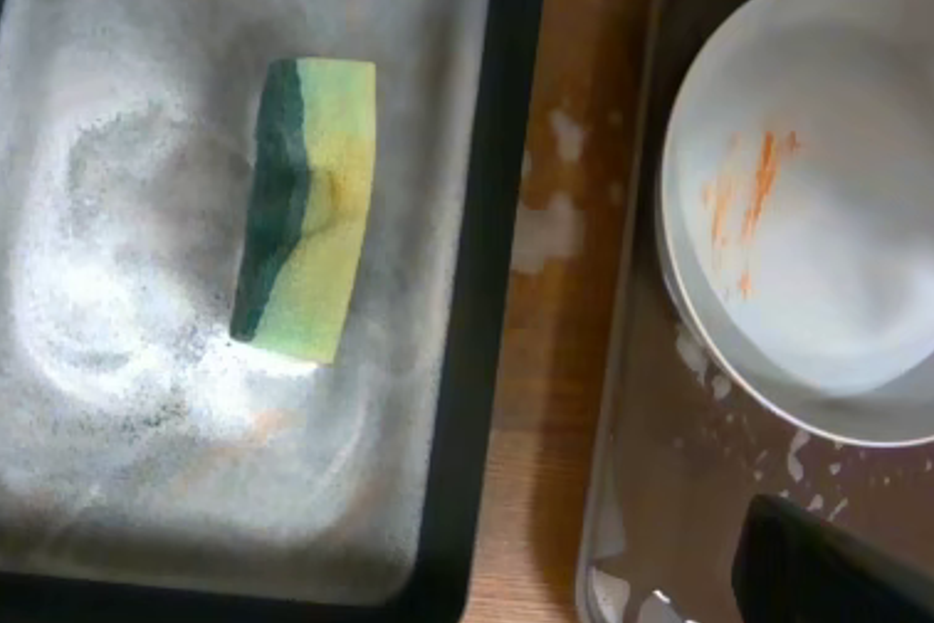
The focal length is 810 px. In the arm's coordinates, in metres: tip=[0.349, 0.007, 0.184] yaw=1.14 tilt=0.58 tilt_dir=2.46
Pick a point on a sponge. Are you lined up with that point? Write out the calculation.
Sponge: pixel (315, 107)
Spot straight below the gripper: (254, 412)
Error right in the image ≈ 0.013 m
Error up in the image ≈ 0.095 m
Image right, in the arm's axes = (cos(yaw), sin(yaw)) = (cos(1.14), sin(1.14)) = (0.418, 0.909)
Image up, in the arm's axes = (-sin(yaw), cos(yaw)) = (-0.909, 0.418)
Move = error right * image right + error up * image up = 0.013 * (0.418, 0.909) + 0.095 * (-0.909, 0.418) = (-0.081, 0.052) m
Target = tip + move = (0.349, 0.007) + (-0.081, 0.052) = (0.268, 0.059) m
Length of the move = sqrt((-0.081)^2 + 0.052^2) = 0.096 m
Lined up (within 0.02 m)? 0.096 >= 0.02, so no
